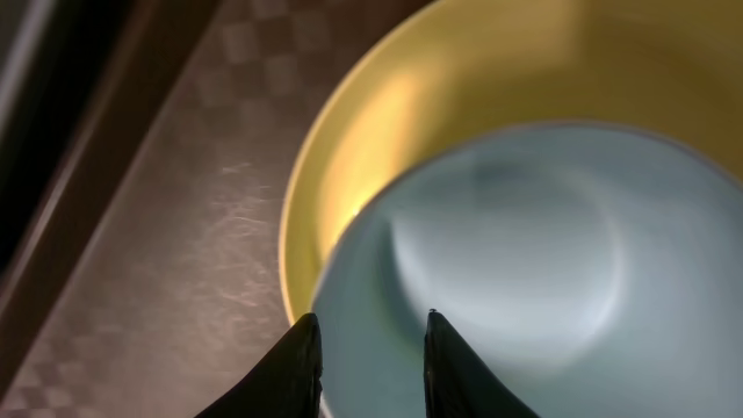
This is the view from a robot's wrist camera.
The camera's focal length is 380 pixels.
Straight-line distance, gripper fingertips to the yellow plate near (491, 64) in cm? Number only.
9.7
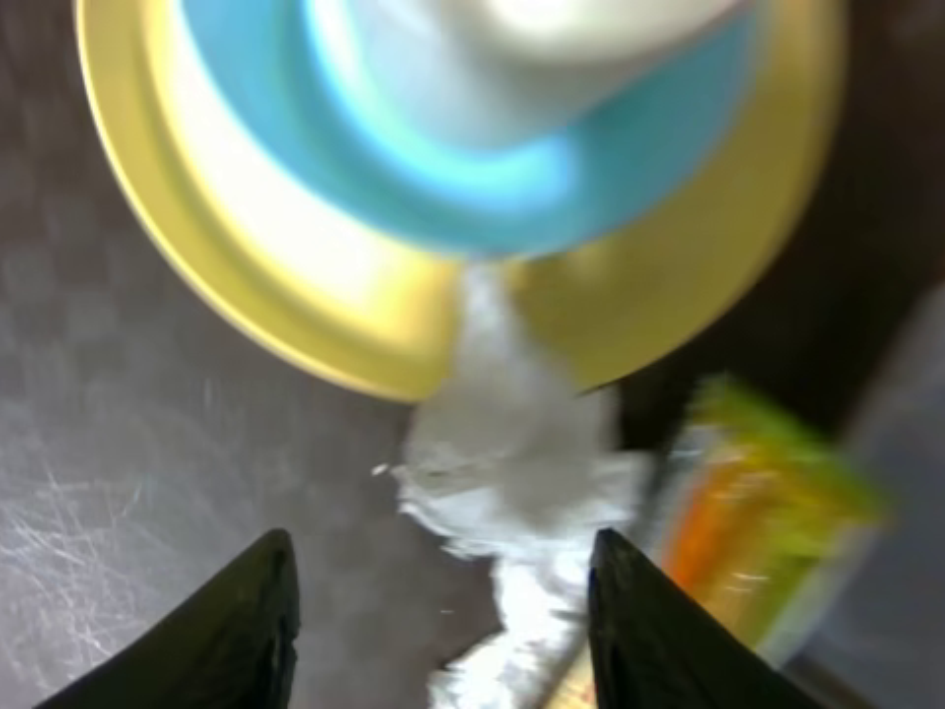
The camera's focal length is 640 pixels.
Straight-line distance, gripper fingertips to the yellow plate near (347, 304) in cm? Number only.
8.8
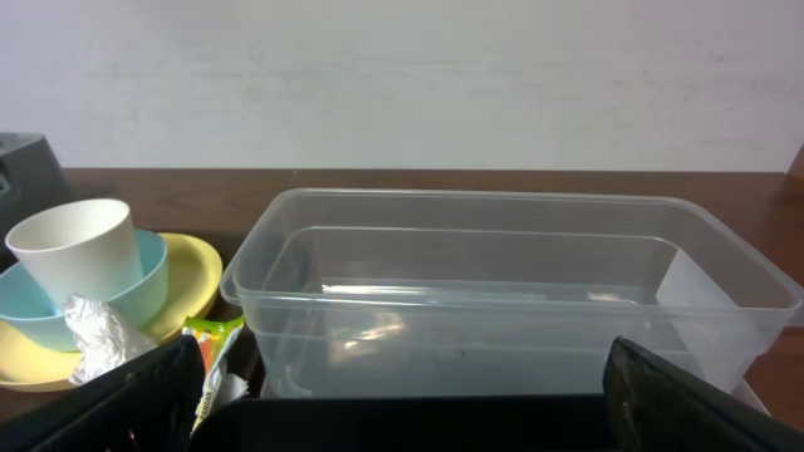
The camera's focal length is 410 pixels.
Straight-line distance, gripper fingertips to the yellow plate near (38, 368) in cm? Number only.
33.2
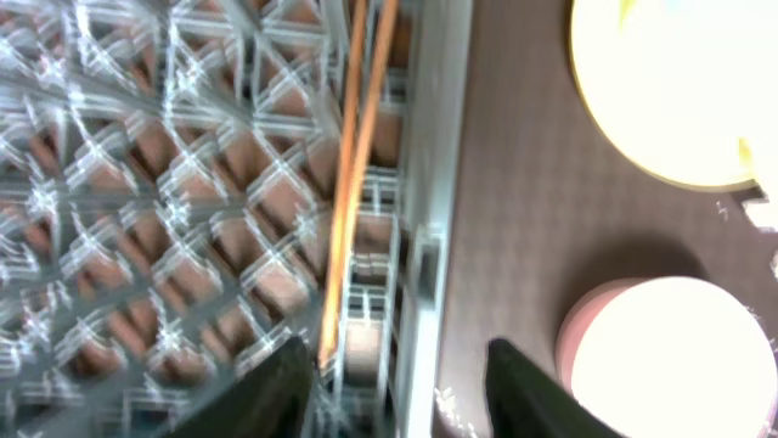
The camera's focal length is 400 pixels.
Straight-line distance, gripper fingertips to the chopstick near (353, 169) in cm? Number only.
16.4
